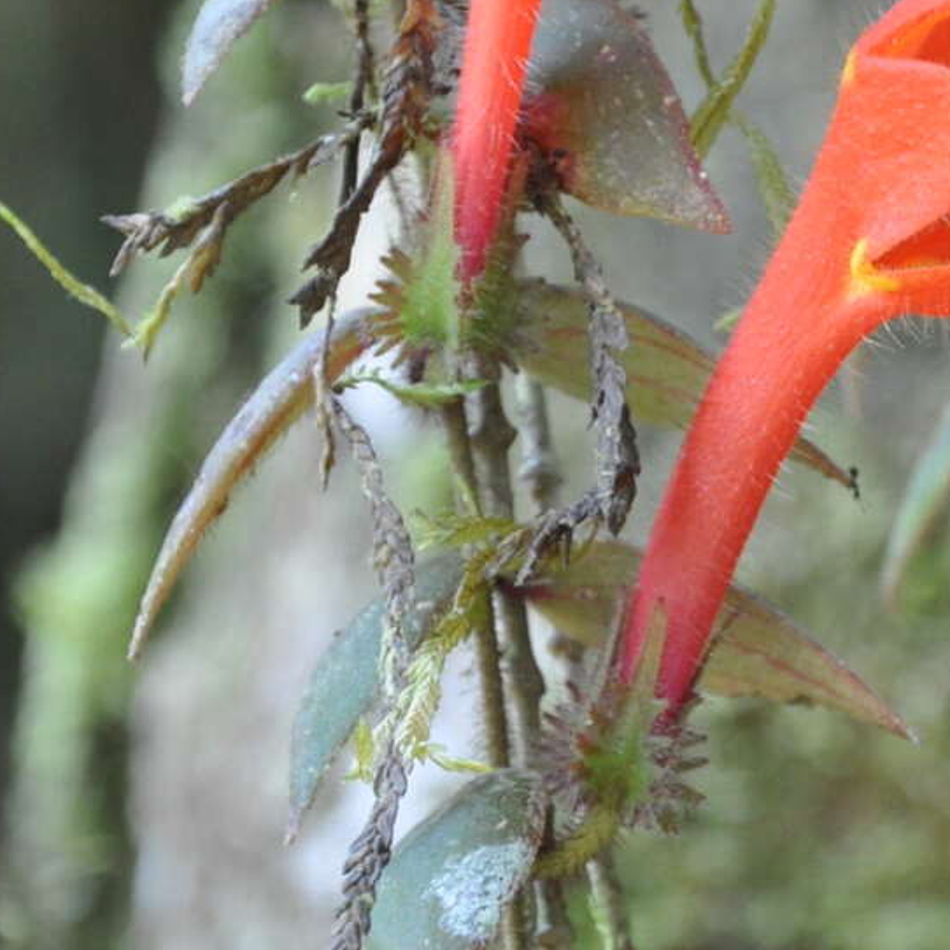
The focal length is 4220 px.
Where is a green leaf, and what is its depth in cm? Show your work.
Location: (733, 651)
Endpoints: (535, 575), (912, 730)
Span in the image = sqrt((912 - 535)**2 + (730 - 575)**2) = 408 px
Real span ~ 2.5 cm
Depth = focal length * real span / span in the image = 4220 * 2.5 / 408 = 25.9 cm
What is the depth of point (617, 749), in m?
0.24
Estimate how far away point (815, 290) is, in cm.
25.2
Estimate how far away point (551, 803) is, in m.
0.24
